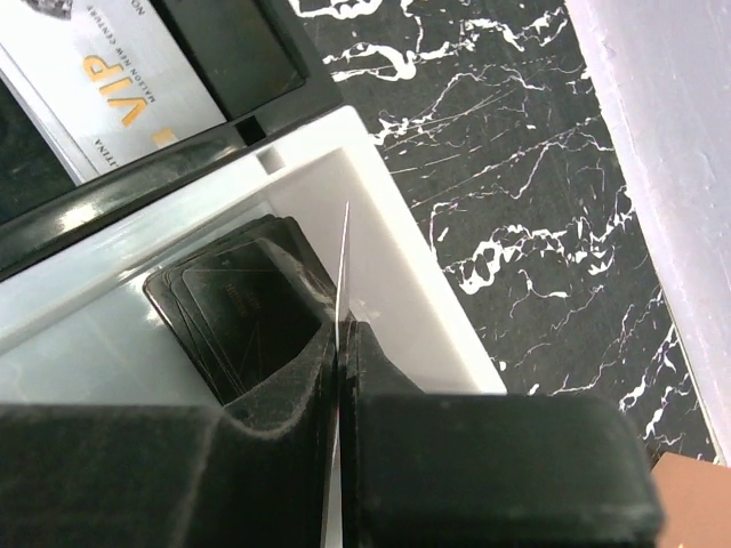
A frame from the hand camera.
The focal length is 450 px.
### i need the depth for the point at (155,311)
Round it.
18 centimetres

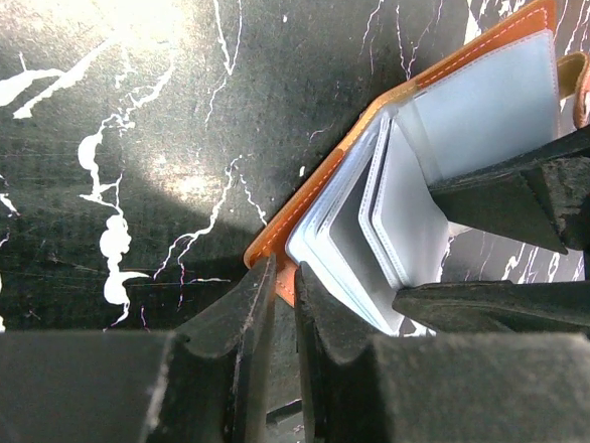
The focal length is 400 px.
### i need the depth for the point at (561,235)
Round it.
18 centimetres

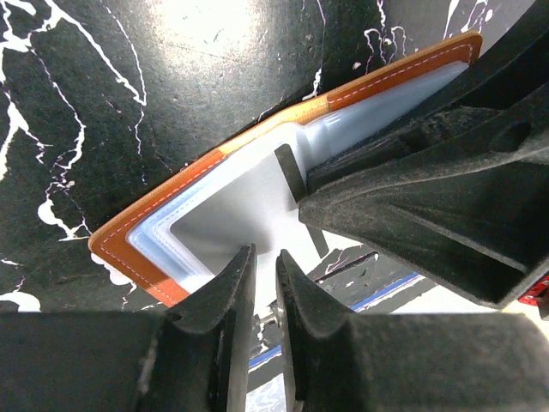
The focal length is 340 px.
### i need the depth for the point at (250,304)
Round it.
12 centimetres

